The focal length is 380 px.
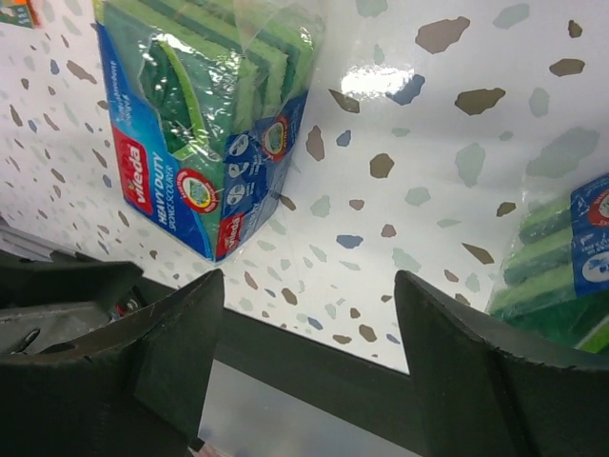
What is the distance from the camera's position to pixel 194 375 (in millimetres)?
112

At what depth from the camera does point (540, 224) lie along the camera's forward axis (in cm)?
15.9

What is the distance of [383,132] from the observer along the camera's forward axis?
0.185 m

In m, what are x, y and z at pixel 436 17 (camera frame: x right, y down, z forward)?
(0.049, -0.085, 0.145)

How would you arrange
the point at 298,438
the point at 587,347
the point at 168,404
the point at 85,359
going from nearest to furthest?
1. the point at 85,359
2. the point at 168,404
3. the point at 587,347
4. the point at 298,438

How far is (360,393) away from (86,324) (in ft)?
0.780

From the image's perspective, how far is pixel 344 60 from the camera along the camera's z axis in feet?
0.568

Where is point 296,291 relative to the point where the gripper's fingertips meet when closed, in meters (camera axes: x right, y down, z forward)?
(-0.011, 0.029, 0.154)

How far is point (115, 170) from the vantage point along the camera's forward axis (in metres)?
0.337

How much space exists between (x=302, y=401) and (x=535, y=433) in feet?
1.263

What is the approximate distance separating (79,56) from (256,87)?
201mm

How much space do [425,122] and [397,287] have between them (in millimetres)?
79

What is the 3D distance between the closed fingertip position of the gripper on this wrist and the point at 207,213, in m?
0.070

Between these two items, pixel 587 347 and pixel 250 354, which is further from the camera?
pixel 250 354

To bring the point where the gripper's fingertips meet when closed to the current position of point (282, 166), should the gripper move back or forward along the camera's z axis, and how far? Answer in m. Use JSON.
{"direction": "forward", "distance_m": 0.059}

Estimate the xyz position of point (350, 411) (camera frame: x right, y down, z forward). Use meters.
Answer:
(0.038, 0.175, 0.368)

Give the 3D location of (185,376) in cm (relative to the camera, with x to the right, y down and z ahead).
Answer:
(-3.5, 3.9, 10.3)

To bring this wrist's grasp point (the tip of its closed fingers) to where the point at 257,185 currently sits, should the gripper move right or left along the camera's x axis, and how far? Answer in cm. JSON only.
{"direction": "left", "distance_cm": 2.7}

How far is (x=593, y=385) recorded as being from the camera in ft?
0.152

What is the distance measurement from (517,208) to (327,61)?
4.43 inches

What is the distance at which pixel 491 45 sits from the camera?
0.141 m

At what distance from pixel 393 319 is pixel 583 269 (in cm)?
15.4

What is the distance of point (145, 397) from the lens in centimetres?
7.9

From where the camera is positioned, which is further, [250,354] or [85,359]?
[250,354]

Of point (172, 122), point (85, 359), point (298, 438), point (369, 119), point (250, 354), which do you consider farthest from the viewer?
point (298, 438)

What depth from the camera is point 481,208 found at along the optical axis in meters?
0.182
